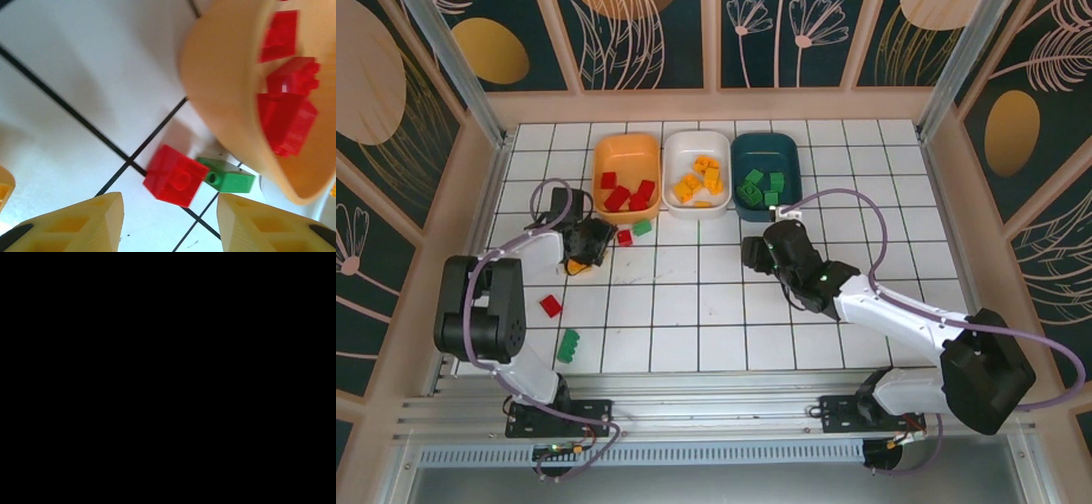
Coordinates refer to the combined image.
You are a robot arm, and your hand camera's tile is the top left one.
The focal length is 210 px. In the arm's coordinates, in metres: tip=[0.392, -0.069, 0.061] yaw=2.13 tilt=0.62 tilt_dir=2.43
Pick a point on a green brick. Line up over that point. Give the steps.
Green brick: at (228, 178)
Going straight down, the gripper lands at: (123, 160)
Error right in the picture ≈ 0.068 m
Error up in the picture ≈ -0.020 m
Picture right, in the arm's axes = (cos(yaw), sin(yaw)) = (cos(2.13), sin(2.13)) = (-0.531, 0.848)
Picture up, in the arm's axes = (-sin(yaw), cos(yaw)) = (-0.848, -0.531)
Move = error right × picture right + error up × picture up = 0.068 × (-0.531, 0.848) + (-0.020) × (-0.848, -0.531) = (-0.019, 0.068) m
Target = tip + move = (0.392, -0.069) + (-0.019, 0.068) = (0.373, -0.001) m
Length of the move = √((-0.019)² + 0.068²) = 0.071 m
Lined up already (within 0.02 m)? 0.071 ≥ 0.02, so no
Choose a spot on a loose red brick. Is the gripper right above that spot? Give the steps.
Loose red brick: at (175, 176)
Going straight down, the gripper lands at: (123, 160)
Error right in the picture ≈ 0.025 m
Error up in the picture ≈ -0.009 m
Picture right, in the arm's axes = (cos(yaw), sin(yaw)) = (cos(2.13), sin(2.13)) = (-0.531, 0.848)
Picture up, in the arm's axes = (-sin(yaw), cos(yaw)) = (-0.848, -0.531)
Move = error right × picture right + error up × picture up = 0.025 × (-0.531, 0.848) + (-0.009) × (-0.848, -0.531) = (-0.006, 0.026) m
Target = tip + move = (0.392, -0.069) + (-0.006, 0.026) = (0.386, -0.043) m
Length of the move = √((-0.006)² + 0.026²) = 0.027 m
Lined up (within 0.02 m)? 0.027 ≥ 0.02, so no
